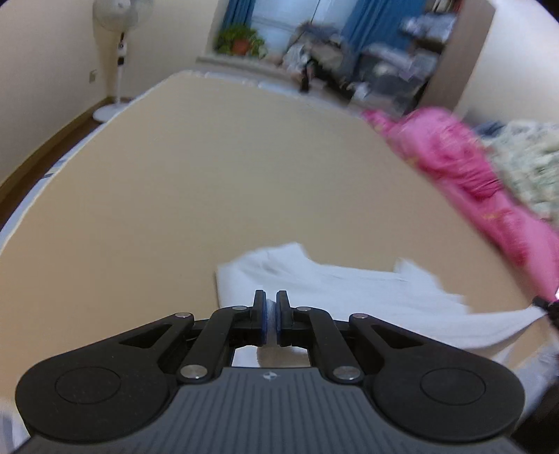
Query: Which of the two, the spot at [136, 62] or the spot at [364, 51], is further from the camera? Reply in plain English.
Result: the spot at [364, 51]
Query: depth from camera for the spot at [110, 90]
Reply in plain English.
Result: It's about 62.7 inches away.
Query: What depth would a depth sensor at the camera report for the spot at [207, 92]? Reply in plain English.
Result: It's roughly 39.8 inches from the lens.
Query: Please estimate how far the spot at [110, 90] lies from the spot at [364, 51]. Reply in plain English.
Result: They're about 91.6 inches apart.
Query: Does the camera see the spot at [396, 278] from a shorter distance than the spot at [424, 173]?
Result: Yes
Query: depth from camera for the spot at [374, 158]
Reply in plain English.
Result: It's 39.3 inches away.
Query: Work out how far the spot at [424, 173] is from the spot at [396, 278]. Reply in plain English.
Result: approx 35.8 inches
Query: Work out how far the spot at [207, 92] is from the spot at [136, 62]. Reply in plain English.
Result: approx 45.6 inches
